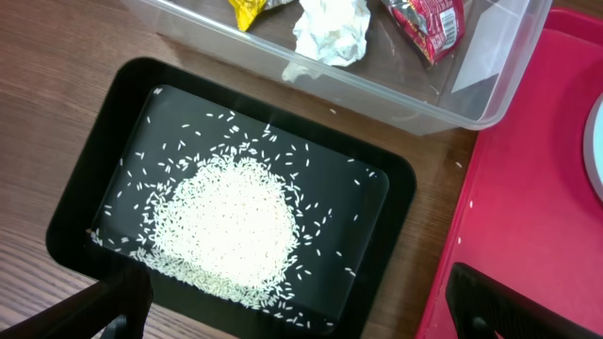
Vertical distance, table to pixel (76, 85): 0.0 cm
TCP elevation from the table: 19.4 cm
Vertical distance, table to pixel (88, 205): 1.5 cm
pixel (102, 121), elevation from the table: 3.8 cm
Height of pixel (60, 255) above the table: 3.0 cm
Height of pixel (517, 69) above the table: 9.9 cm
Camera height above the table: 29.1 cm
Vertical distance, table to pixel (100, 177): 1.6 cm
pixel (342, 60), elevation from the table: 2.1 cm
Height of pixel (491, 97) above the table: 9.3 cm
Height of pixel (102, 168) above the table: 1.8 cm
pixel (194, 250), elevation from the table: 0.0 cm
